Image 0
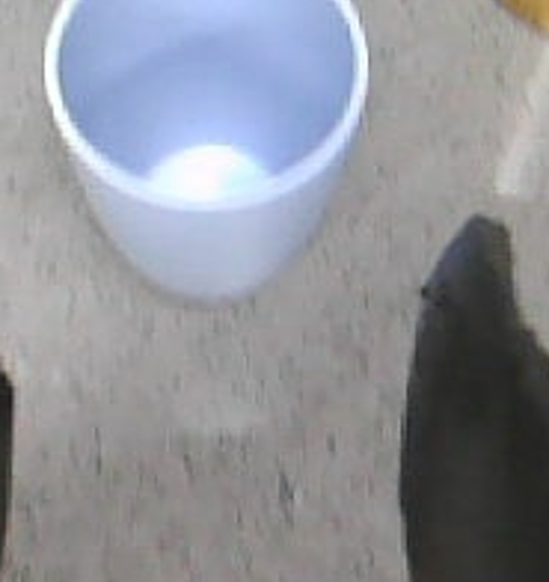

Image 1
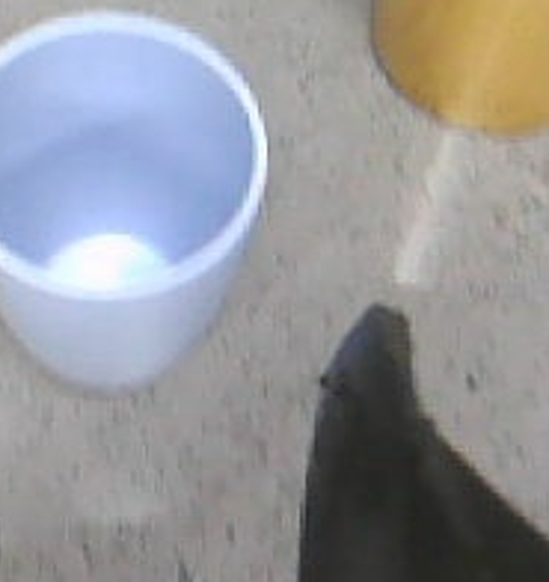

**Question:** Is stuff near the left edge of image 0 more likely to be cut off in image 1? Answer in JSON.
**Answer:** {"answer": "yes"}

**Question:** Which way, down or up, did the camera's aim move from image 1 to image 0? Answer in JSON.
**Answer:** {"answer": "down"}

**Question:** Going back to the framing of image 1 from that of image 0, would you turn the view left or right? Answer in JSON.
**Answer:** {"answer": "right"}

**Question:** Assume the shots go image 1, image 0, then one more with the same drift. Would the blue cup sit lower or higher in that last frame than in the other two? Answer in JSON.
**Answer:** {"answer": "higher"}

